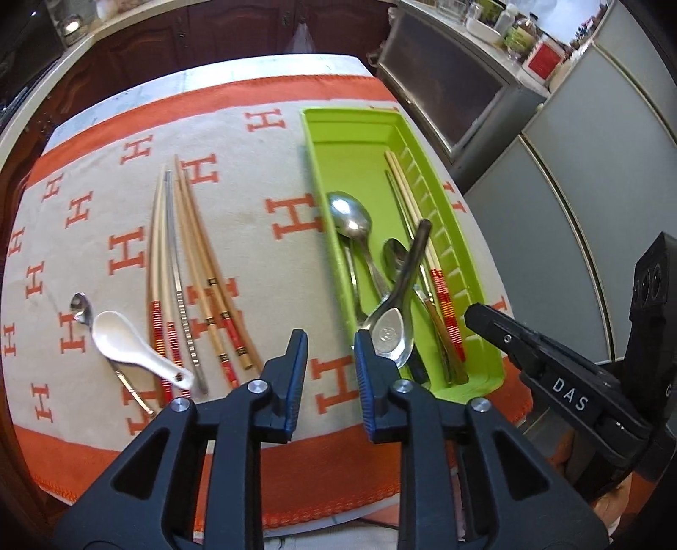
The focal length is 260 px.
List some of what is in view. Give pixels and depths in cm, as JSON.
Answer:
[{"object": "green tray", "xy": [467, 283], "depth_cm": 20.4}, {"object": "cloth", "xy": [254, 237], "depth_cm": 22.4}, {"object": "metal soup spoon", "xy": [394, 326], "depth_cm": 19.8}]

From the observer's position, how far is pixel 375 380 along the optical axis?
8.4 centimetres

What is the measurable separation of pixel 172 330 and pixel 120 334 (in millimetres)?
58

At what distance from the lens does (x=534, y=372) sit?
8.7 cm

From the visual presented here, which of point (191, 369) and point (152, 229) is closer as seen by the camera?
point (191, 369)

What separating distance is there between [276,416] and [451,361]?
0.594 ft

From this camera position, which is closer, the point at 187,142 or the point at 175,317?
the point at 175,317

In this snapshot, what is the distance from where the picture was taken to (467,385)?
188mm

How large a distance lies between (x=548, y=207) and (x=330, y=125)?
500 mm

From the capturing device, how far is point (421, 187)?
0.249 metres

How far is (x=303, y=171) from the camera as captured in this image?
260mm

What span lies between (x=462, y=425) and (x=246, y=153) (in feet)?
0.962

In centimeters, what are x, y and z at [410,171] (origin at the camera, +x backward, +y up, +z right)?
(-26.3, 10.3, 8.6)

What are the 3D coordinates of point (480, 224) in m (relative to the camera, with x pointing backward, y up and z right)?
(-0.643, 0.115, 0.418)

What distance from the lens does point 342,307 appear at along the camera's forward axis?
0.687 ft

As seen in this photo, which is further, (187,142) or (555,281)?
(555,281)

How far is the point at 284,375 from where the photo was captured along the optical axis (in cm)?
8.8

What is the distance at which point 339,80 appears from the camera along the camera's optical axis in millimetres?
343
